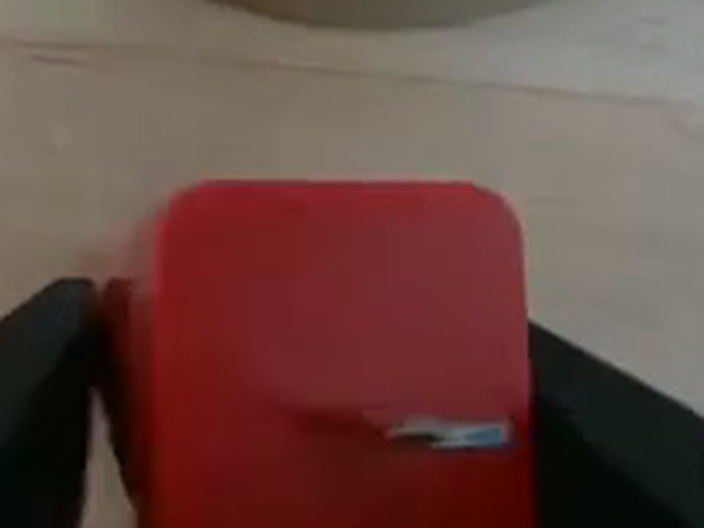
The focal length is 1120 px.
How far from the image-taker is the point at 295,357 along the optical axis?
8.2 centimetres

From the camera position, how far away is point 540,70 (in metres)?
0.152

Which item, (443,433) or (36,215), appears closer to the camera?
(443,433)

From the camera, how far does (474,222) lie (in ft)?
0.280

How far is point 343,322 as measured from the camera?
0.083m

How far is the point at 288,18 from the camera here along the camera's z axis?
0.449 feet

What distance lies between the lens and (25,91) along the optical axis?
0.414 feet

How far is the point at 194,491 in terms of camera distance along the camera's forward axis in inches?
3.14

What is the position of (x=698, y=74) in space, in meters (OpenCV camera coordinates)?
(0.047, -0.026, 0.161)

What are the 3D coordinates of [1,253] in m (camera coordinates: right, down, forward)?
(-0.040, -0.001, 0.124)

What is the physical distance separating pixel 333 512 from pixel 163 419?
13 mm

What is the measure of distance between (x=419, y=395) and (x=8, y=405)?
0.095 feet

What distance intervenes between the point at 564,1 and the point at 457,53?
1.8 centimetres

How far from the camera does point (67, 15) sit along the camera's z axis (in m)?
0.128

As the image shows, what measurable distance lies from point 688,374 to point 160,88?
0.079 metres

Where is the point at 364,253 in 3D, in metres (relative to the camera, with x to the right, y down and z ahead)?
(0.001, -0.001, 0.083)

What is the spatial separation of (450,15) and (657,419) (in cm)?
7.2

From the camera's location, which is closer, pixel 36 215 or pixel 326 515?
pixel 326 515

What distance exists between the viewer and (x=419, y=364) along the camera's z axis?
83mm
